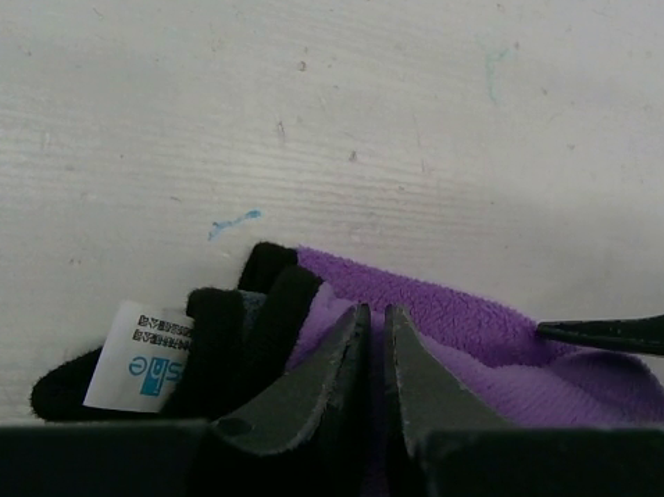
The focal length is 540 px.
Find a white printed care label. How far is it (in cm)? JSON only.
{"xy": [138, 372], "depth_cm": 11.7}
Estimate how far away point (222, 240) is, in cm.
15.3
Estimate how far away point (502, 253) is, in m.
0.19
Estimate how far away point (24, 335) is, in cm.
13.1
